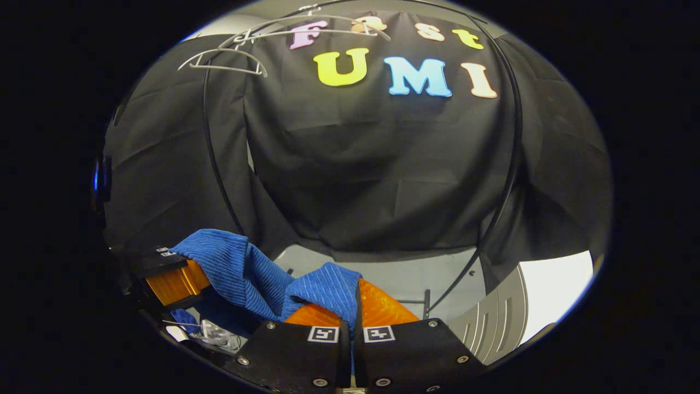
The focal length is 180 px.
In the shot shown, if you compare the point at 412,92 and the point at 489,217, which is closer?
the point at 412,92

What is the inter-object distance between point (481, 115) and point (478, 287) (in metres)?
1.13

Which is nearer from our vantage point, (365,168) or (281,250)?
(365,168)

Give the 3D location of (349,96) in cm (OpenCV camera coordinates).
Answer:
(-1.0, -57.9, 70.9)

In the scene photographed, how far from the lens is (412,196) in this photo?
893mm

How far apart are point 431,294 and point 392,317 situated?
1.05m

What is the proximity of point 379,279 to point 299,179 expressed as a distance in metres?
0.86

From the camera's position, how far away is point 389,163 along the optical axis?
84.6 centimetres

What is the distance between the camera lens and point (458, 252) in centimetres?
106.2

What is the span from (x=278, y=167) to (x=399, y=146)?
67.2 cm

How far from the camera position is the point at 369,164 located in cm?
86.0

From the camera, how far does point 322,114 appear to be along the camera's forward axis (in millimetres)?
765

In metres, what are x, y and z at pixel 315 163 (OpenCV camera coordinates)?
(-0.188, -0.225, 0.895)

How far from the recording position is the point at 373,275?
1.05m

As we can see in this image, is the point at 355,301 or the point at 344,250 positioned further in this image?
the point at 344,250

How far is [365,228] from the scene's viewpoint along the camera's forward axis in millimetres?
1052

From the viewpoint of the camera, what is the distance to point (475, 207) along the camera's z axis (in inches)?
33.92

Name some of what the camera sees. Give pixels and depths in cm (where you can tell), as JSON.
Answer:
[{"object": "pale ribbed wall", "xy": [492, 328]}, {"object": "cloth", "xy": [328, 290], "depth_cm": 10.7}]
